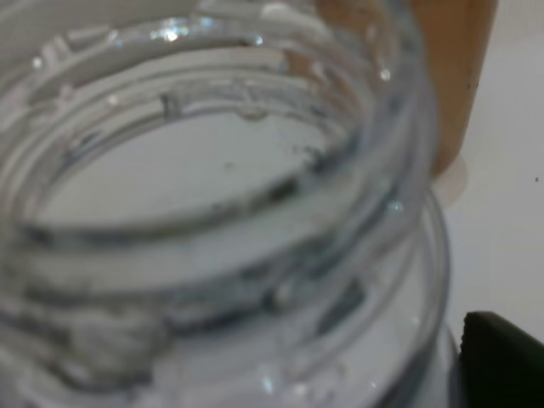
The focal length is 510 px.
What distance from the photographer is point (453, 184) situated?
21.8cm

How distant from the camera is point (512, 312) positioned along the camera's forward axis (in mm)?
171

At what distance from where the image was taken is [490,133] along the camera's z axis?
24.1cm

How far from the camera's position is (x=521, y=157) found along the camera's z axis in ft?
0.745

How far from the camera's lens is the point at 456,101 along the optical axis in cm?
21.0
